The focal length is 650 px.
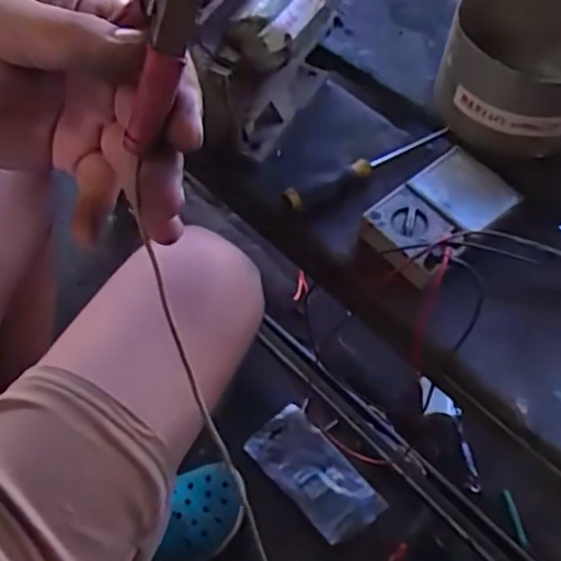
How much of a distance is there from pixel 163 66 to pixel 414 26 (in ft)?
2.191

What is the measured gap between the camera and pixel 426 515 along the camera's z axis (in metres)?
0.868

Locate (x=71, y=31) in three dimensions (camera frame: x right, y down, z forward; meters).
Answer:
(-0.077, -0.092, 0.239)

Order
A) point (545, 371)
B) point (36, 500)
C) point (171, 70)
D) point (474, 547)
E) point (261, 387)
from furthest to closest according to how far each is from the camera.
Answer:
point (261, 387)
point (474, 547)
point (545, 371)
point (36, 500)
point (171, 70)

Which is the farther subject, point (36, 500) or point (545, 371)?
point (545, 371)

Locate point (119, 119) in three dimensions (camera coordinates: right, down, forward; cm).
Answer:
(-7.1, -7.1, 28.5)

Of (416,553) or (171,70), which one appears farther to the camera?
(416,553)

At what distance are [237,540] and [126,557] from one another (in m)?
0.362

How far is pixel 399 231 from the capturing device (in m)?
0.614

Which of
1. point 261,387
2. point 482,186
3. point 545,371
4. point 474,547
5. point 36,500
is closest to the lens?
point 36,500

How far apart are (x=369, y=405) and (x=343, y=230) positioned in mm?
381

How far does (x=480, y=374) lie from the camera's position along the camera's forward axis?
574 millimetres

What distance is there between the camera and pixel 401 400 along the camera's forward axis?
952 mm

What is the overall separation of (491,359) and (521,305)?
0.065 meters

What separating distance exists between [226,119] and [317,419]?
1.577ft

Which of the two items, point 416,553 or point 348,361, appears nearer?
point 416,553

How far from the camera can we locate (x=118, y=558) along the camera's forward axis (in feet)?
1.576

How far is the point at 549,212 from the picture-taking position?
0.670 m

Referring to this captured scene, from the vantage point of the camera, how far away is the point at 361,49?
2.607 ft

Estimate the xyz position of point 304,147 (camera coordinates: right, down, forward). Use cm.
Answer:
(2.5, -14.3, 70.1)

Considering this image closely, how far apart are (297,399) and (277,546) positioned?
8.33 inches

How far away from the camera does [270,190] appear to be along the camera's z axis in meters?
0.646

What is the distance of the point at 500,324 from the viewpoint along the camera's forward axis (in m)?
0.591
